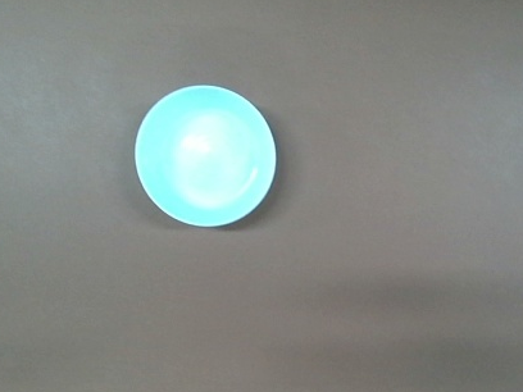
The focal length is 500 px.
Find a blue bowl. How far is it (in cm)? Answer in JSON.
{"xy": [204, 149], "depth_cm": 46.5}
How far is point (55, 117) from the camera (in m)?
0.458
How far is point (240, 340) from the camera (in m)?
0.502
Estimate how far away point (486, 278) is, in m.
0.510
